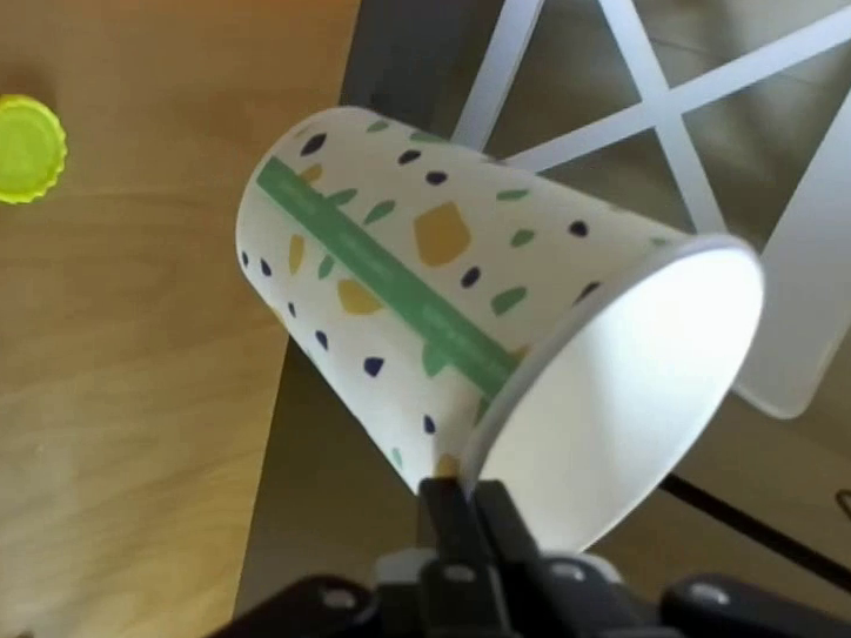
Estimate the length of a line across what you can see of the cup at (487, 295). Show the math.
Physical span ≈ 7.0 cm
Edge pixels: (425, 477), (530, 172)
Span in the image = sqrt((530 - 425)^2 + (477 - 172)^2) = 323 px
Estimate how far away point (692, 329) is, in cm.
19.1
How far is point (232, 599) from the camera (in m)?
0.520
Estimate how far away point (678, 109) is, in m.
0.808
